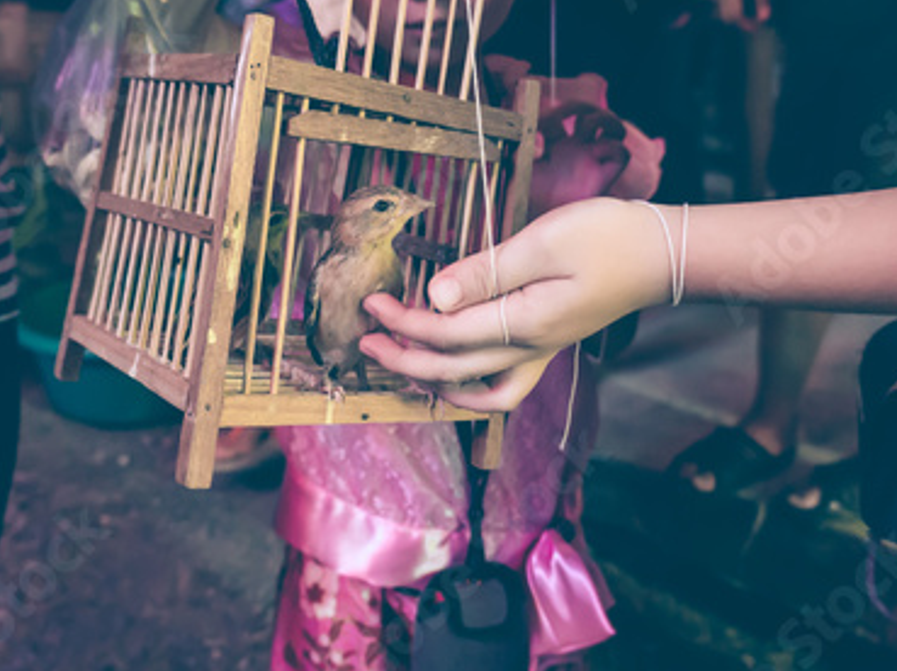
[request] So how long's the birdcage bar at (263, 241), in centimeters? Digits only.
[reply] 15.0
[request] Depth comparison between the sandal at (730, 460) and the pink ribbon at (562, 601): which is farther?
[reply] sandal
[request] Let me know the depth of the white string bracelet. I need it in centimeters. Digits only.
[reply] 42.3
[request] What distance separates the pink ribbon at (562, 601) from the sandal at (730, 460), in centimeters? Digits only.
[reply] 41.8
